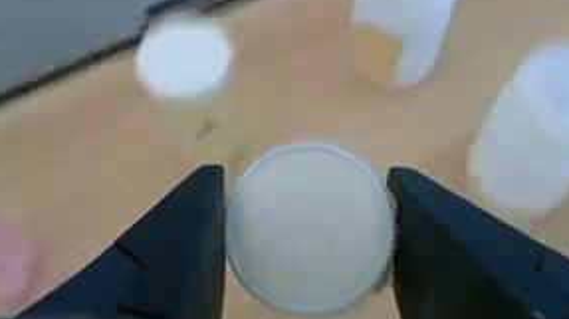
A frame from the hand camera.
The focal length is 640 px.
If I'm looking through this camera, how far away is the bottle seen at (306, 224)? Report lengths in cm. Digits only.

10.1

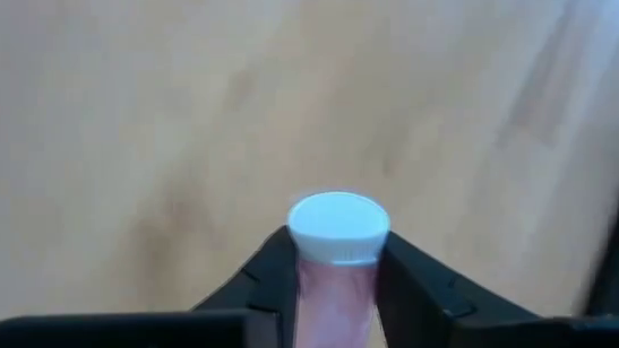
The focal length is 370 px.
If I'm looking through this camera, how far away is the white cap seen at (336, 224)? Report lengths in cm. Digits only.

9.5

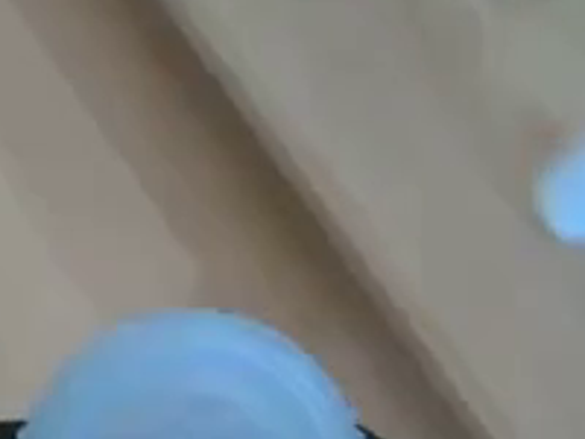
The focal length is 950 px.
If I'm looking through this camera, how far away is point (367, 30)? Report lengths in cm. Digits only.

39.5

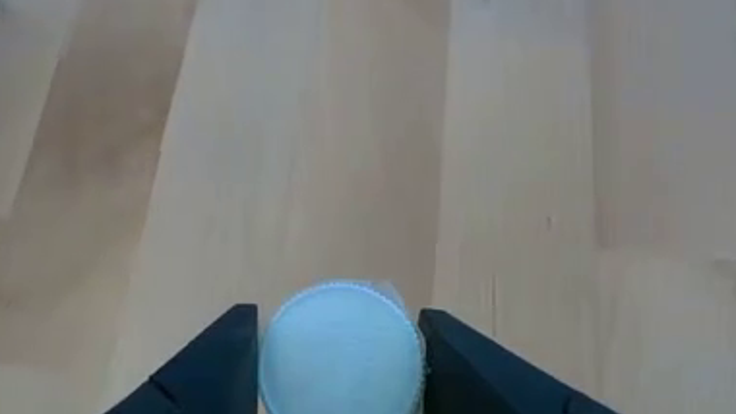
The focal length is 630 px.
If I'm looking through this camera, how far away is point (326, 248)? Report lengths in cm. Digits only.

19.4

